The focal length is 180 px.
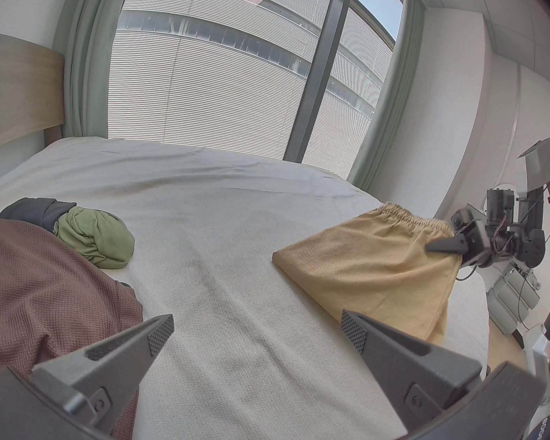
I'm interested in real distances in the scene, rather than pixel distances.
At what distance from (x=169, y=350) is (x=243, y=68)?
1422 millimetres

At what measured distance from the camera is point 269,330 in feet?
0.633

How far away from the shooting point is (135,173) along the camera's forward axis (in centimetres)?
40.8

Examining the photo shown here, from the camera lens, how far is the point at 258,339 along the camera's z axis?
0.180m

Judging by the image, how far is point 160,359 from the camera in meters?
0.123

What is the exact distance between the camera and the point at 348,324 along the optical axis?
8.5 centimetres

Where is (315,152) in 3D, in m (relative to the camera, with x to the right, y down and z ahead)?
(0.364, -0.589, 1.543)

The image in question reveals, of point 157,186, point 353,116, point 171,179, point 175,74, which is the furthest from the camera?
point 353,116

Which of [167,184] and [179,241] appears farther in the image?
[167,184]

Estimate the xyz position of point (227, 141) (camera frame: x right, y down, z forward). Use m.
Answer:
(-0.330, -0.566, 1.206)

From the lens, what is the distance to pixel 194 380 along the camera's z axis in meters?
0.120

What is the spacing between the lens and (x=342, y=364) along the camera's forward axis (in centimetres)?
17.8

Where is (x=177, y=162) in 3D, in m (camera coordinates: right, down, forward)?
(-0.354, -0.215, 0.591)

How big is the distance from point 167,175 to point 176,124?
75.0cm

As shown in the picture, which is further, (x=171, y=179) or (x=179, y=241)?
(x=171, y=179)

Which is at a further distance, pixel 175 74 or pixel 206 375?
pixel 175 74

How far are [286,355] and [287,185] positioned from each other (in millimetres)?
631

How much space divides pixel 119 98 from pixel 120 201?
3.111 feet

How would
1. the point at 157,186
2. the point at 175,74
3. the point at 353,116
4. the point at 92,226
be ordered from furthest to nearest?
1. the point at 353,116
2. the point at 175,74
3. the point at 157,186
4. the point at 92,226

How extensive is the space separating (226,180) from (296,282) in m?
0.416

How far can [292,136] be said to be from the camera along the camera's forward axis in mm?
1443

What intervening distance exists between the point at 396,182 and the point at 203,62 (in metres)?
2.047

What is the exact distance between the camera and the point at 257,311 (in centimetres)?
21.4
